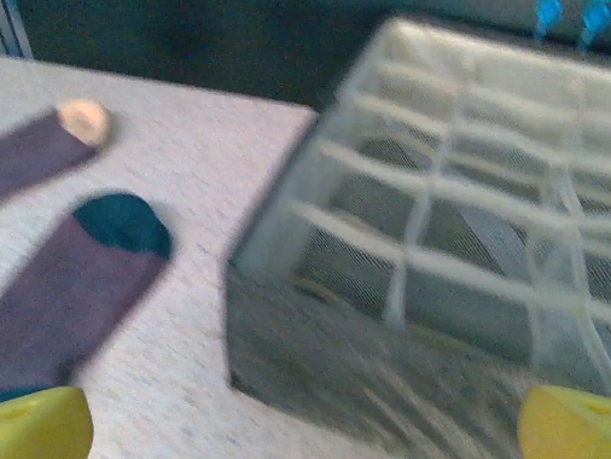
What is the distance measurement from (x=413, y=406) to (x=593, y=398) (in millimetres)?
127

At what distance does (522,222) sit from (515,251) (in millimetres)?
19

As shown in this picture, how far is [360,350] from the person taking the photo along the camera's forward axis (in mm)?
190

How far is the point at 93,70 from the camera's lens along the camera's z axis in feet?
1.71

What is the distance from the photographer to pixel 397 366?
0.19 metres

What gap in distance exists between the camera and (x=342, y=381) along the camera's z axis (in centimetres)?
21.0

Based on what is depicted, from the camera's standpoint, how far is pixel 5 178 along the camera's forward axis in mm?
369

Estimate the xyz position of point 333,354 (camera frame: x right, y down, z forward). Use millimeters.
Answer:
(12, 53, 199)

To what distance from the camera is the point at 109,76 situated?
51.6 centimetres

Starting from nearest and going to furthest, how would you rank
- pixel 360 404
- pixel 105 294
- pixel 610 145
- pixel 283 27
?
1. pixel 360 404
2. pixel 105 294
3. pixel 610 145
4. pixel 283 27

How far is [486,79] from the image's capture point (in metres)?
0.38

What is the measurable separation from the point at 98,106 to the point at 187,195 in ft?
0.43

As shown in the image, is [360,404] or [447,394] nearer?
[447,394]

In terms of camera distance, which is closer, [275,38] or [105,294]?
[105,294]

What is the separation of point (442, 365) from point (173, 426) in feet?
0.50

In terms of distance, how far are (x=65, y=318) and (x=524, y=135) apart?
323mm

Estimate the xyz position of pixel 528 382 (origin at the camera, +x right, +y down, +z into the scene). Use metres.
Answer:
(0.077, 0.053, 0.164)

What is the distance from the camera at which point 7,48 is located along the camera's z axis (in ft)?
1.74

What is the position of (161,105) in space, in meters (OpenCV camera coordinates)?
(-0.147, -0.126, 0.479)

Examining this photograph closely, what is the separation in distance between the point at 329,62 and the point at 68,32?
283 millimetres

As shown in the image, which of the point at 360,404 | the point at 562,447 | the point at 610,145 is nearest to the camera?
the point at 562,447

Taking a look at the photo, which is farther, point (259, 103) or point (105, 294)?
point (259, 103)

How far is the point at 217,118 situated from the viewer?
0.47 meters
